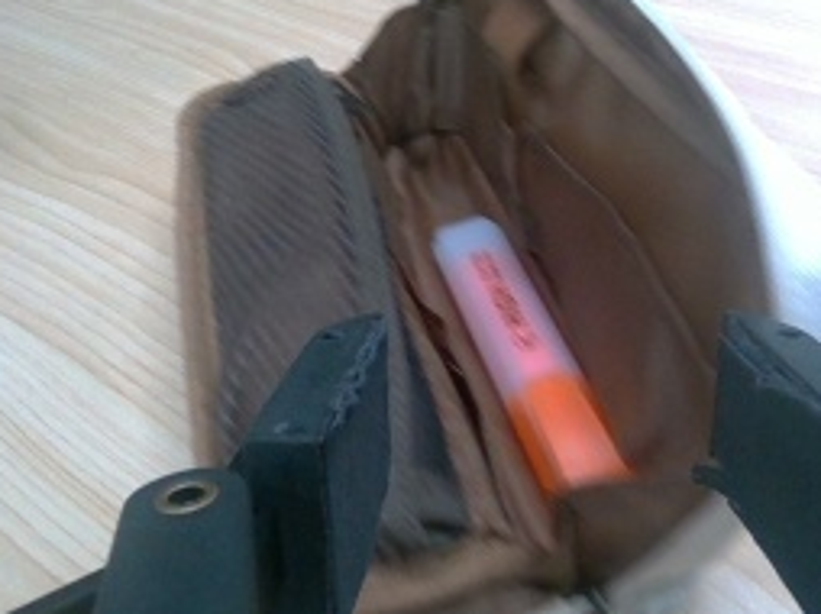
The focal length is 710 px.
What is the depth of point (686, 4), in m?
0.40
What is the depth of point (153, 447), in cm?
21.0
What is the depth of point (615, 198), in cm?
19.3
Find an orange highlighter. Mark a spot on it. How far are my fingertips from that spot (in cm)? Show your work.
Where the fingertips would meet: at (548, 366), depth ≈ 11.2 cm
Orange highlighter: at (531, 373), depth ≈ 20.1 cm
Forward = object depth - fingertip depth = 20.1 - 11.2 = 8.9 cm
Right of the fingertips ≈ 0.2 cm
Down from the fingertips ≈ 0.7 cm
Straight-line distance = √(forward² + right² + down²) = √(8.9² + 0.2² + 0.7²) = 8.9 cm
